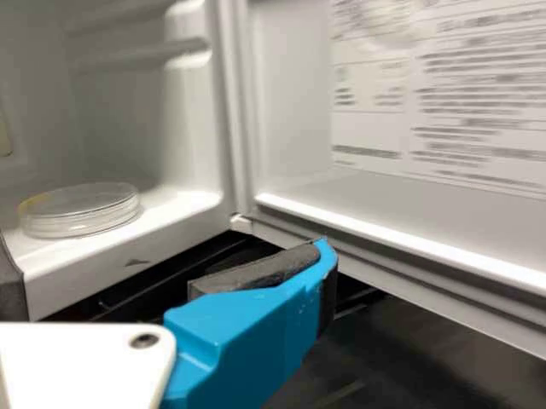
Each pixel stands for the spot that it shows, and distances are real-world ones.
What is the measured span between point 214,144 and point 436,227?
212 mm

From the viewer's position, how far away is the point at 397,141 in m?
0.216

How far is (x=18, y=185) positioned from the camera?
1.540 feet

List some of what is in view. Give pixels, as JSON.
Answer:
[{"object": "petri dish", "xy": [79, 210]}]

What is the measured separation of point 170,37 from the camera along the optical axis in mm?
350

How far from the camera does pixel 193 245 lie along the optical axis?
1.167ft

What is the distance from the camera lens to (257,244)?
0.393 m

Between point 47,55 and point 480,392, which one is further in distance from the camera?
point 47,55

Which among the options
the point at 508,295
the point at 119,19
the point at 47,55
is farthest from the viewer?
the point at 47,55

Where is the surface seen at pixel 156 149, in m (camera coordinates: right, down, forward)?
(-0.123, -0.056, 0.418)

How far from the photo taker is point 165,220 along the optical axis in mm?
331

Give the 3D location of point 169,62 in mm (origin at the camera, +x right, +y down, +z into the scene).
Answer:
(-94, -130, 361)

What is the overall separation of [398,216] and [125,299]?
0.702 feet

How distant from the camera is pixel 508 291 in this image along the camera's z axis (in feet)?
0.616

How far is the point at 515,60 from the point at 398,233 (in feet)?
0.356

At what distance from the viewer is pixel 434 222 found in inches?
8.31

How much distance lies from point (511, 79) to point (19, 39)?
0.506m

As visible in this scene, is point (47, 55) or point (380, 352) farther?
point (47, 55)
